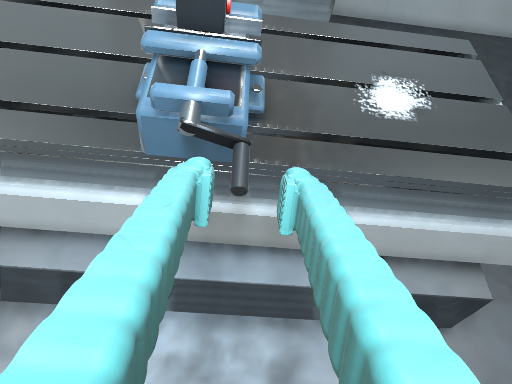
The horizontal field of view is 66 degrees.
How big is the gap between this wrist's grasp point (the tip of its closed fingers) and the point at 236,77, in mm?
234

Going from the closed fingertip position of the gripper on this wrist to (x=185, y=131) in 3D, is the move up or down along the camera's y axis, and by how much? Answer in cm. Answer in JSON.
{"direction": "up", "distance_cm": 6.4}

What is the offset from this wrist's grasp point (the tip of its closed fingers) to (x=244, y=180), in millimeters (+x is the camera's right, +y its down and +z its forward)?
(-4, -13, 81)

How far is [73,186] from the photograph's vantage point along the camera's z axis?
546 millimetres

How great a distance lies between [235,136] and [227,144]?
0.50 inches

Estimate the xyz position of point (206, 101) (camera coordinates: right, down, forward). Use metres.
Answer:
(-0.053, -0.096, 0.417)

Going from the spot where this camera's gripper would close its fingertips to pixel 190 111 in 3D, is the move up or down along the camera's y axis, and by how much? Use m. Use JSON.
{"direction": "up", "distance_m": 0.085}

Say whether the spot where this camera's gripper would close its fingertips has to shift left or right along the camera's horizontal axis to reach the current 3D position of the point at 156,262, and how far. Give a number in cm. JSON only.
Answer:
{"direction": "left", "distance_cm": 2.5}

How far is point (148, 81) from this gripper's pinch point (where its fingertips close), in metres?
0.24

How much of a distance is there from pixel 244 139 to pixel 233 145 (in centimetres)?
1.4

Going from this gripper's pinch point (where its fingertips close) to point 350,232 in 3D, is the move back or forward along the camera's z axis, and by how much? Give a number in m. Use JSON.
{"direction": "back", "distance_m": 0.121}

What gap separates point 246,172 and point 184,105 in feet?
0.32

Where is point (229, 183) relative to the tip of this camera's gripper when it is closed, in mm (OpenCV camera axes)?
(-29, -14, 239)

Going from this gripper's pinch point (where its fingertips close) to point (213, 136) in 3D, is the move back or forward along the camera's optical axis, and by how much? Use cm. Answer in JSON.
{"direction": "forward", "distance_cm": 10.6}

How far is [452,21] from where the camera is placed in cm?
146.2

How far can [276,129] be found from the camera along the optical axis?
0.55m

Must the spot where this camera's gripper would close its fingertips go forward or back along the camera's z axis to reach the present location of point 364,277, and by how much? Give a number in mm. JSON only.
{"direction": "back", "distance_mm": 169}

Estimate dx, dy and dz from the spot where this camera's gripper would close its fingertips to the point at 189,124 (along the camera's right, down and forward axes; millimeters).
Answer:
(-60, -70, 93)

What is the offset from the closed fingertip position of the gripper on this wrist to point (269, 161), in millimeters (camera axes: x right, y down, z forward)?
(25, -42, 208)

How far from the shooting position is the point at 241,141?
1.362 ft
